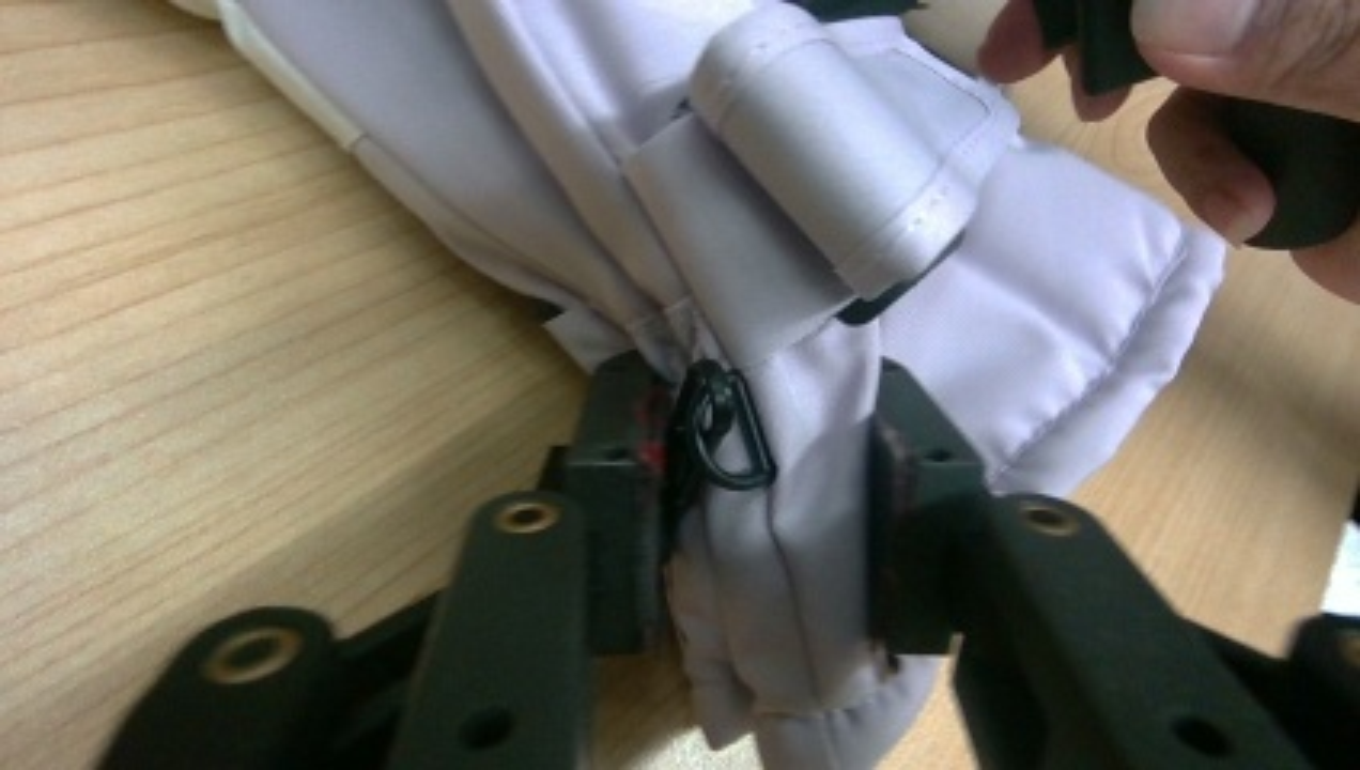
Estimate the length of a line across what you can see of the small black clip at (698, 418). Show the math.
Physical size ≈ 1.4 cm
Endpoints: (686, 378), (720, 485)
Size in pixels = √((720 − 686)² + (485 − 378)²) = 112 px
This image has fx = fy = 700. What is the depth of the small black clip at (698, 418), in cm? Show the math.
Distance from the camera = focal length × physical size / size in pixels = 700 × 1.4 / 112 = 8.7 cm
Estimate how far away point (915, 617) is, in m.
0.080
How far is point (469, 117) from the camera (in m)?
0.095
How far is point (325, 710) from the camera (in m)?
0.056
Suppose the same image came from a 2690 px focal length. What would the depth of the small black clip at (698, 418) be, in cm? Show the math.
Distance from the camera = focal length × physical size / size in pixels = 2690 × 1.4 / 112 = 33.6 cm
